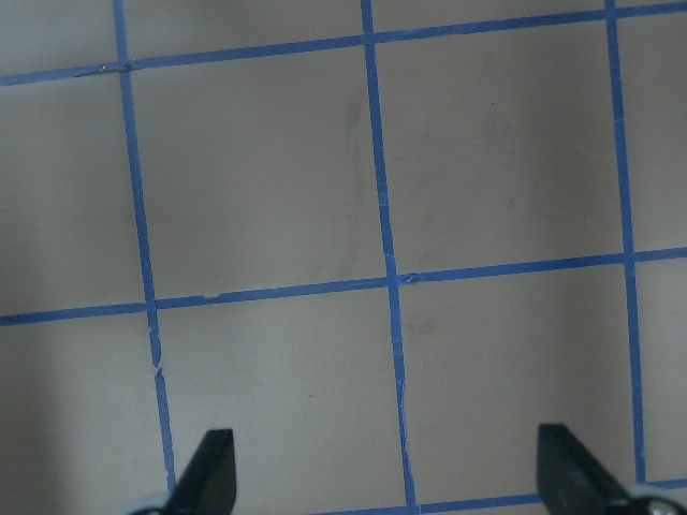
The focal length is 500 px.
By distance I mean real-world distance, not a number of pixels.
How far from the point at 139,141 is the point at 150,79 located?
60 millimetres

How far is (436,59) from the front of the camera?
1.580 feet

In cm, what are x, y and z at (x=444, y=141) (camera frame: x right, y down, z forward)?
(9.8, -11.6, 48.7)

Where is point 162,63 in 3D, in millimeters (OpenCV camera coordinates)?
(-178, -191, 484)

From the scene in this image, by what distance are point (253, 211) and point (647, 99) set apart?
399mm

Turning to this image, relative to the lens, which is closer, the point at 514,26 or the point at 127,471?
the point at 514,26

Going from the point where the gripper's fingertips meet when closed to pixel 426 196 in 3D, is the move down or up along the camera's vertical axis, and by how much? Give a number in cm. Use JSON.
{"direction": "up", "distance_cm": 11.9}

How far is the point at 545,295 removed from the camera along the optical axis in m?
0.496

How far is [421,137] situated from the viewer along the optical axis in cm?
48.7

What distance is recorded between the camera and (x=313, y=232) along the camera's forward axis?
1.621 ft

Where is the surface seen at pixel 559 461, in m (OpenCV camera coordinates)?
(0.056, 0.053, 0.130)

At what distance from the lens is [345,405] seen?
1.656ft

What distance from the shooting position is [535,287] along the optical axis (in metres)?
0.496

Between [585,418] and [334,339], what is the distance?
26.7 centimetres

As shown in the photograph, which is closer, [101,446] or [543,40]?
[543,40]

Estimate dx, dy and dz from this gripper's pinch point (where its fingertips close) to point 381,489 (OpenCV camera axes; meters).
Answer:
(0.025, 0.178, 0.349)

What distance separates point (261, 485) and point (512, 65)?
48.8cm

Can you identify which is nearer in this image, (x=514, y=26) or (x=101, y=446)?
(x=514, y=26)

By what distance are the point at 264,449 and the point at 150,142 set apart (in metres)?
0.328

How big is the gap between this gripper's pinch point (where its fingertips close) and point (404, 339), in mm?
344

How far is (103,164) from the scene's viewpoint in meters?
0.492

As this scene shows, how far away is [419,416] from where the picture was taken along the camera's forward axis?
50.5 centimetres

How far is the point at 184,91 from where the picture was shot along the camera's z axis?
48.6 centimetres

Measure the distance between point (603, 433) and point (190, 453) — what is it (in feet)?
1.381

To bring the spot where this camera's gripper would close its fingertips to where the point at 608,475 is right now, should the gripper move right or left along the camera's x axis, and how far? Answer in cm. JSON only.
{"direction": "right", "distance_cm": 4.9}
